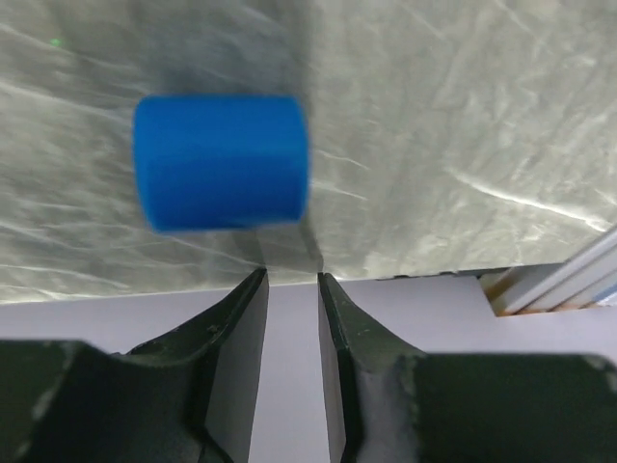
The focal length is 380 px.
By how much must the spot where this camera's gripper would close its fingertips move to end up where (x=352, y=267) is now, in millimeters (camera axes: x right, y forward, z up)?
(25, 9, 4)

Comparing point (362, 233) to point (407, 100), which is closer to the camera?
point (407, 100)

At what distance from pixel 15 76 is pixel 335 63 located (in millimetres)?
62

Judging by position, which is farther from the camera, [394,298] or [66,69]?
[394,298]

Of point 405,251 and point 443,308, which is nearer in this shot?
point 405,251

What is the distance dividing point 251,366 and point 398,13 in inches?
3.72

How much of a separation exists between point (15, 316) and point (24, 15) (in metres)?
0.156

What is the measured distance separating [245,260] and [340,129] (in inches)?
2.55

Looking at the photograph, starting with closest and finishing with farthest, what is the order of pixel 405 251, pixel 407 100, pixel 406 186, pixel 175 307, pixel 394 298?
pixel 407 100
pixel 406 186
pixel 405 251
pixel 175 307
pixel 394 298

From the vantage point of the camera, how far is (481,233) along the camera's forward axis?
0.154 m

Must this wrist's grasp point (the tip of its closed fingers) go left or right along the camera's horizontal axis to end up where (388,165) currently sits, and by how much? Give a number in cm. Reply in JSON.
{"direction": "right", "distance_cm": 2.9}

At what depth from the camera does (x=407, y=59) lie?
8.2 centimetres

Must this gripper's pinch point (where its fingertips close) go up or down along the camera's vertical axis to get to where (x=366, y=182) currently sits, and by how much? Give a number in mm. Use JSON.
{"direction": "up", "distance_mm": 33}

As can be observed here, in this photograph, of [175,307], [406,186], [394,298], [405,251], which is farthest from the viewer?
[394,298]

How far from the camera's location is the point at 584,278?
8.43 inches

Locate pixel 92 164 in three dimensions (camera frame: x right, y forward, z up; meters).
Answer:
(-0.052, 0.090, 0.017)

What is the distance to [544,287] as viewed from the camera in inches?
8.55

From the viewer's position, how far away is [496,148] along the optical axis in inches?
4.39

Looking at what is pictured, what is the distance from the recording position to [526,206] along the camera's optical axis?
5.62 inches

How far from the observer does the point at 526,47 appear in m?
0.085

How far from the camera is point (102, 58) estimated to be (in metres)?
0.071

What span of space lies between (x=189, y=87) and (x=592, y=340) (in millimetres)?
291

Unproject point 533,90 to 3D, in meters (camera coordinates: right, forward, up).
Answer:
(0.058, 0.096, 0.037)

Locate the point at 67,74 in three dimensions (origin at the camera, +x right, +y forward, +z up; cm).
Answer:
(-4.6, 7.2, 3.1)

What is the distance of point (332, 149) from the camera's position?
3.95 inches

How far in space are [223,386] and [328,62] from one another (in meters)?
0.070

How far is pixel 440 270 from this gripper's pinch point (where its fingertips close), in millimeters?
74
